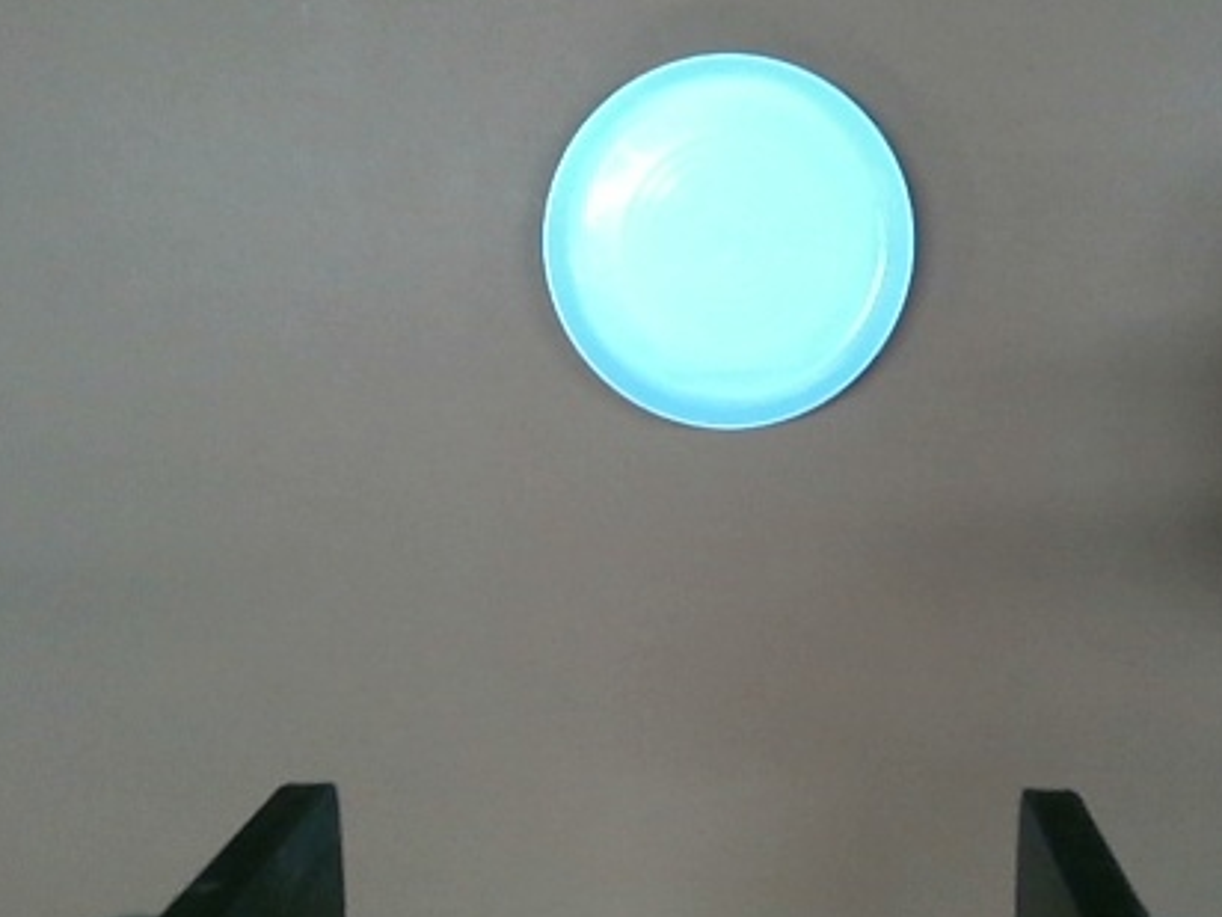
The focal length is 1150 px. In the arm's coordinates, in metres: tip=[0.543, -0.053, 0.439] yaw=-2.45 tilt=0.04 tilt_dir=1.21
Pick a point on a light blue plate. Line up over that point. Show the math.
Light blue plate: at (731, 212)
Where the gripper would land: (764, 444)
Gap right in the picture ≈ -0.014 m
Gap up in the picture ≈ 0.119 m
Picture right, in the arm's axes = (cos(yaw), sin(yaw)) = (cos(-2.45), sin(-2.45)) = (-0.770, -0.638)
Picture up, in the arm's axes = (-sin(yaw), cos(yaw)) = (0.638, -0.770)
Move = gap right × picture right + gap up × picture up = -0.014 × (-0.770, -0.638) + 0.119 × (0.638, -0.770) = (0.087, -0.083) m
New position = tip + move = (0.543, -0.053) + (0.087, -0.083) = (0.630, -0.136) m
Distance to move = √(0.087² + (-0.083)²) = 0.120 m
Lined up to begin with (within 0.02 m)? 0.120 ≥ 0.02, so no
